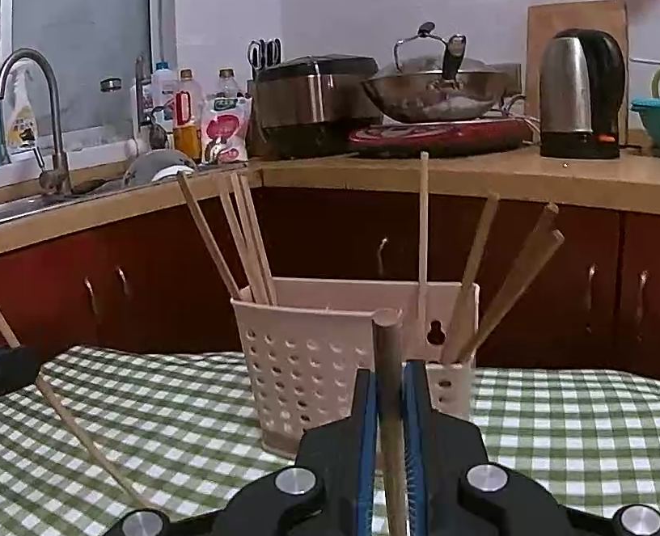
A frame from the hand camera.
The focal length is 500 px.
[request] I want to know how far pixel (391, 28) is from the camera. Tell me briefly.
[reply] Measured from the camera, pixel (391, 28) is 136.0 cm away.
[request] depth from camera for pixel (592, 366)
Tell me briefly.
[reply] From where the picture was taken, pixel (592, 366) is about 63.1 cm away.
[request] Please determine how far apart pixel (592, 366) and pixel (352, 96) are. Tell me briefly.
[reply] The estimated distance from pixel (352, 96) to pixel (592, 366) is 79.6 cm.
